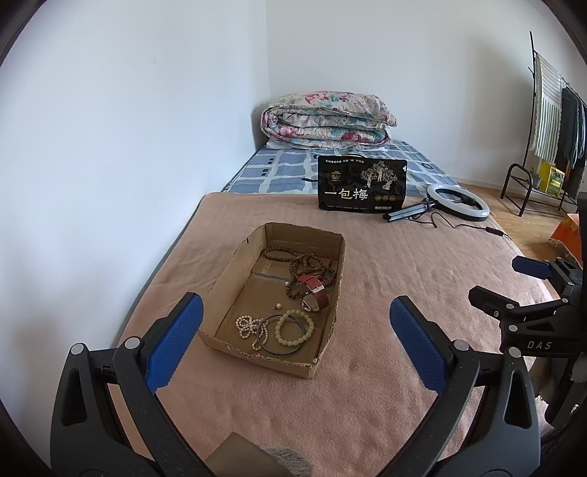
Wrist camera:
1. How far are the small earring located at (x=278, y=305) and the pink blanket located at (x=385, y=279) from each other? Roughly is fine. Use a full sentence.
The small earring located at (x=278, y=305) and the pink blanket located at (x=385, y=279) are 206 mm apart.
2. Checking: how far is the shallow cardboard box located at (x=220, y=341) from the black snack bag located at (x=361, y=184)? Roughly is fine. Use a full sentence.
The estimated distance from the black snack bag located at (x=361, y=184) to the shallow cardboard box located at (x=220, y=341) is 486 mm.
3. the depth at the shallow cardboard box located at (x=220, y=341)? Roughly is fine. Use a full sentence.
The distance between the lens and the shallow cardboard box located at (x=220, y=341) is 239 mm.
4. Compute the depth of the folded floral quilt located at (x=327, y=121) in camera coordinates. Roughly is fine. Use a full sentence.
The estimated depth of the folded floral quilt located at (x=327, y=121) from the camera is 1105 mm.
